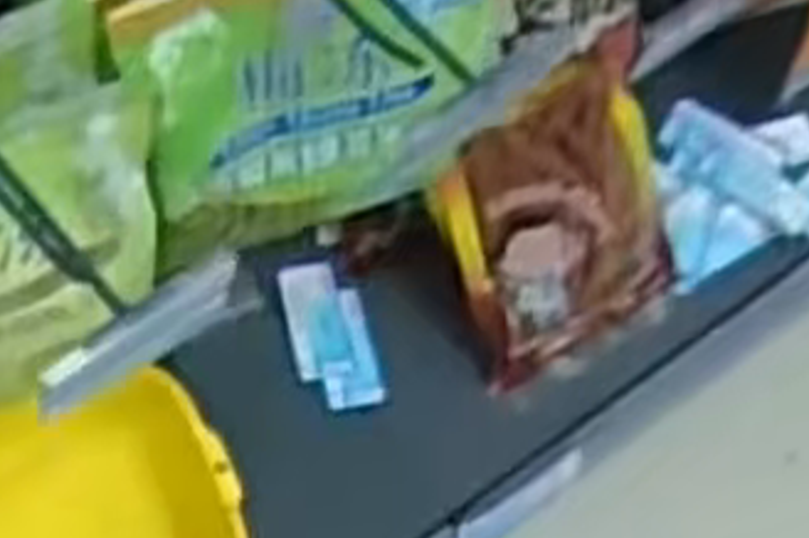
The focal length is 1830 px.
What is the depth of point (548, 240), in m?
1.160
